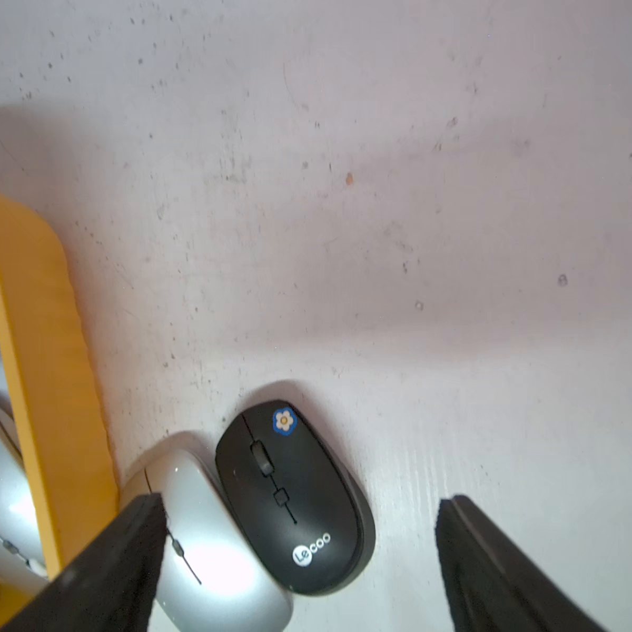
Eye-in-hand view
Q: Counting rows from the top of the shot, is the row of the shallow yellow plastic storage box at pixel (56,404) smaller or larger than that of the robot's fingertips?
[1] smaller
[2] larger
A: [1] smaller
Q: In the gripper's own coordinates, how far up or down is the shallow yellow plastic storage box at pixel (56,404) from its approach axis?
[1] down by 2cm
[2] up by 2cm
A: [1] down by 2cm
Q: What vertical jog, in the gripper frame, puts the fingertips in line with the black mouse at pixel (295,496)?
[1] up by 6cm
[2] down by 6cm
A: [2] down by 6cm
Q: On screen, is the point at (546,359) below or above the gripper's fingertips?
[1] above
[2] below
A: [1] above
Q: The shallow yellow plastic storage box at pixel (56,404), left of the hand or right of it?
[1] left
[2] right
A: [1] left
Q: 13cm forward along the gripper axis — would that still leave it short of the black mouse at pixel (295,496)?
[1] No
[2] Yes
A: [1] No
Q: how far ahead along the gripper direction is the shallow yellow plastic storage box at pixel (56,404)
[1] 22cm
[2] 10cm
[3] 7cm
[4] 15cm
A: [3] 7cm
